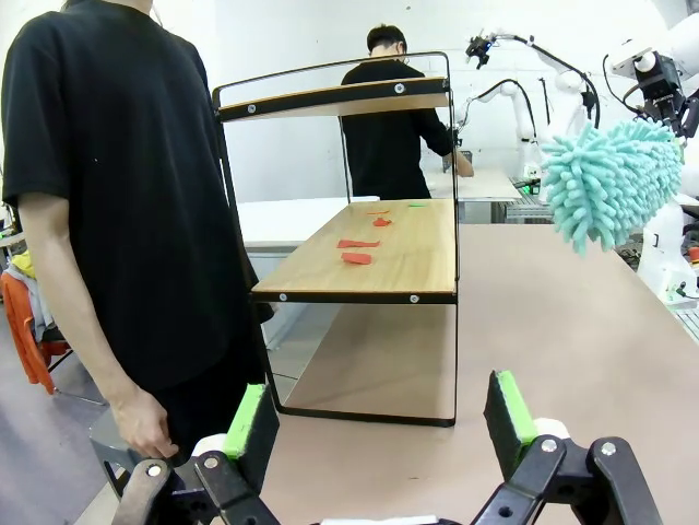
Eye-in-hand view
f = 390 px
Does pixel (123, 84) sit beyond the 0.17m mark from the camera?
yes

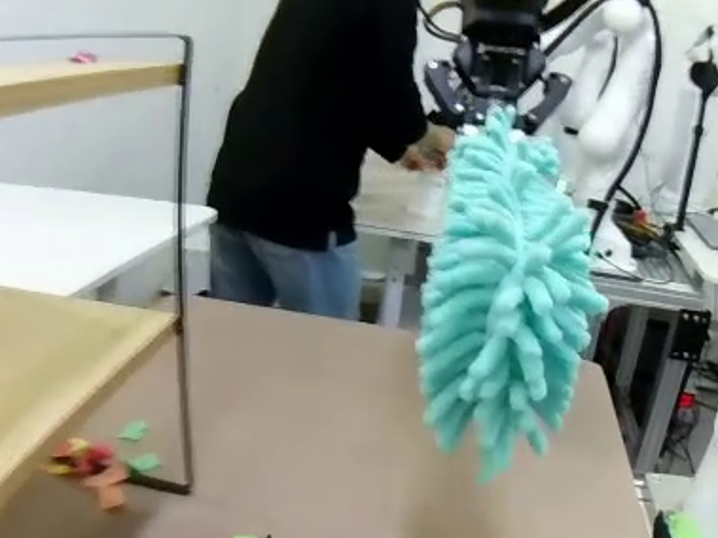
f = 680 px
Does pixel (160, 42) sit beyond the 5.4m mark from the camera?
no

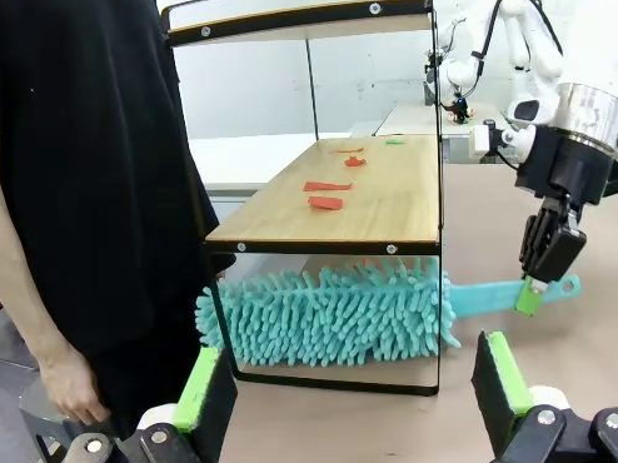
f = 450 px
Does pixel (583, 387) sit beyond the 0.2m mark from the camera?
yes

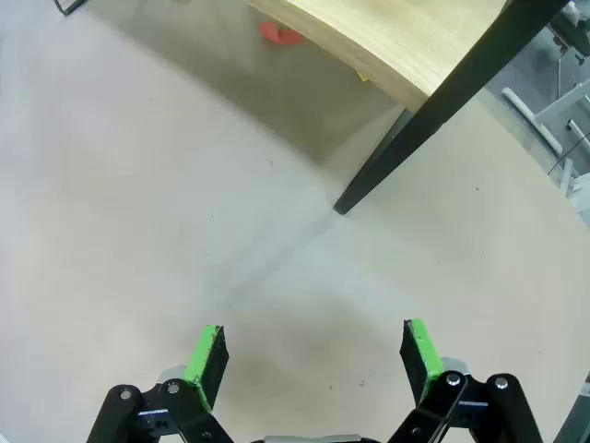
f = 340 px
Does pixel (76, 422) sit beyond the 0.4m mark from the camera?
no

